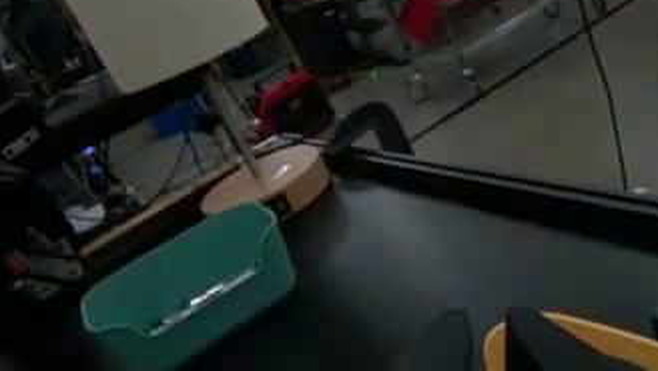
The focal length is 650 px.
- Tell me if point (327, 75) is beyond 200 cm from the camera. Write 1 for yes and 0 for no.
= 1
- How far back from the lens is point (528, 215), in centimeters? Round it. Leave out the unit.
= 47
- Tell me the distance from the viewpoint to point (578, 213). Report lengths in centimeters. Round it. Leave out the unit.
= 43
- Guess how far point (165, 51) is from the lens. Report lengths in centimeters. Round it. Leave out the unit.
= 61
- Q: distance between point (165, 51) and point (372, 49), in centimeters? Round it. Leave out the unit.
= 414
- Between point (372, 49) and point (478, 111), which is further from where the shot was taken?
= point (372, 49)
